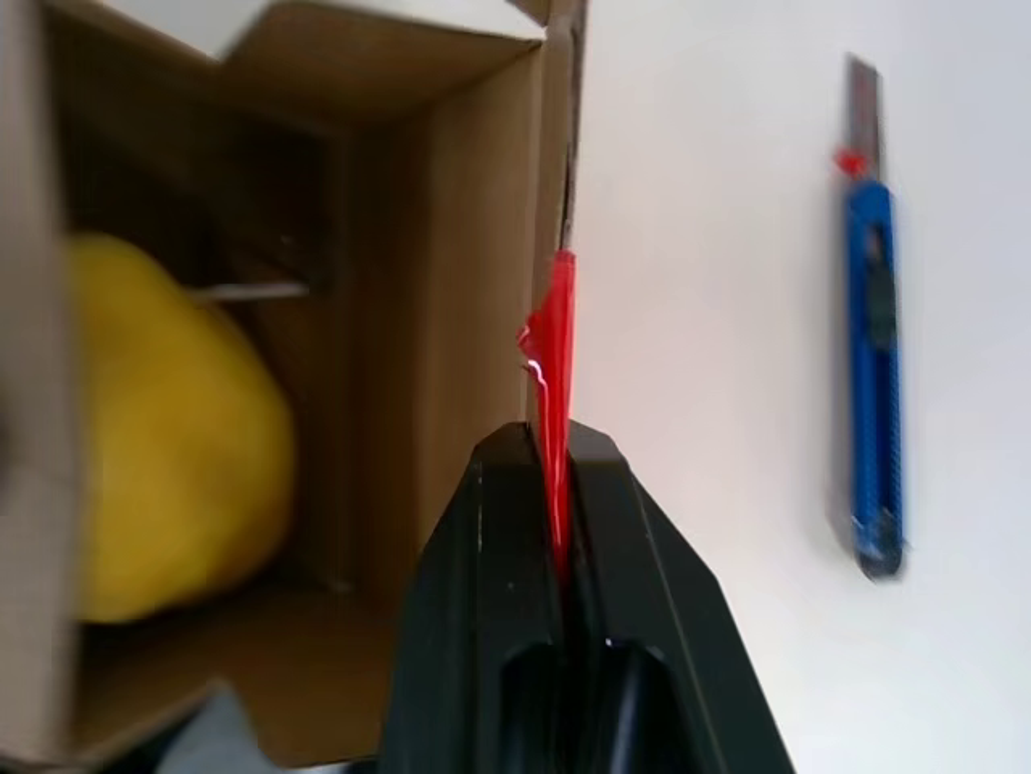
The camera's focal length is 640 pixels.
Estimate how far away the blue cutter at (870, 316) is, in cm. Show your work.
True size ≈ 15.8 cm
Opposite edges: (861, 61), (881, 575)
Size in pixels = √((881 − 861)² + (575 − 61)²) = 514 px
Distance from the camera = focal length × true size ÷ size in pixels = 640 × 15.8 ÷ 514 = 19.7 cm
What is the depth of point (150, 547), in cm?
10.4
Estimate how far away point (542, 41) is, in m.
0.11
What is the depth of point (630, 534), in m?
0.07
